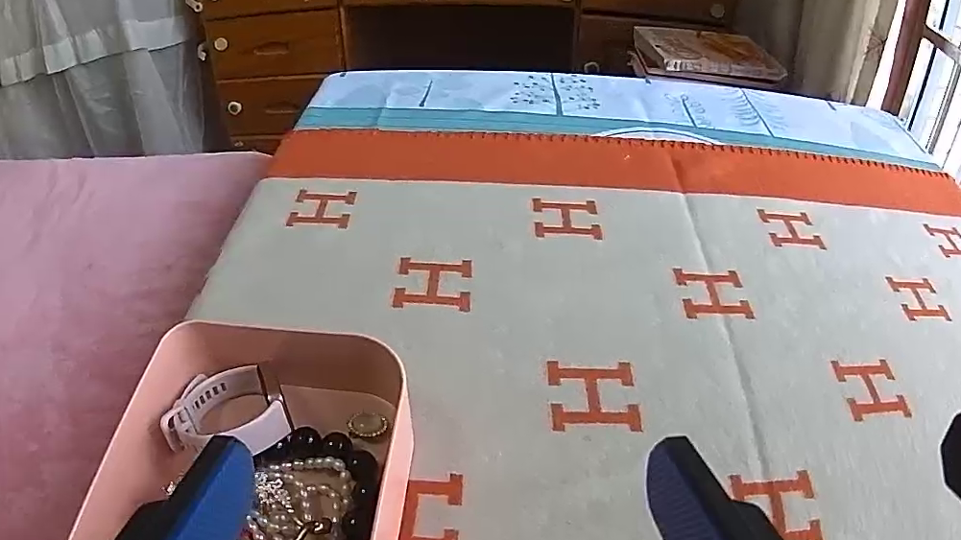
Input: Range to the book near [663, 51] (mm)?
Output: about 903 millimetres
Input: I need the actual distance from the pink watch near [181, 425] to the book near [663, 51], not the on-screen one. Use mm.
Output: about 926 millimetres
